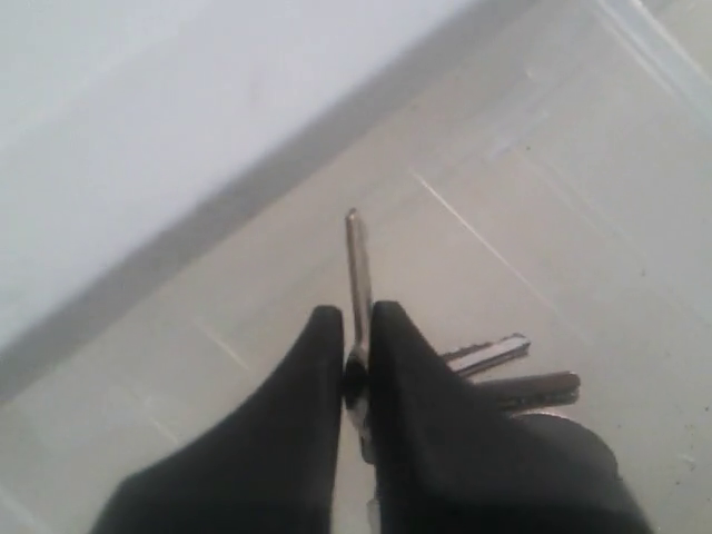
What's the camera's distance to the spot at pixel (x=710, y=384)? Answer: Roughly 11.2 in.
In terms of distance from the camera, does the spot at pixel (x=466, y=416) exceed the spot at pixel (x=546, y=347)? (yes/no) Answer: No.
How far away does the spot at pixel (x=651, y=189) sit from the point where this was shot? Answer: I'd say 12.1 in.
Estimate the distance from the camera to the spot at pixel (x=416, y=111). Answer: The spot at pixel (x=416, y=111) sits about 12.5 in away.
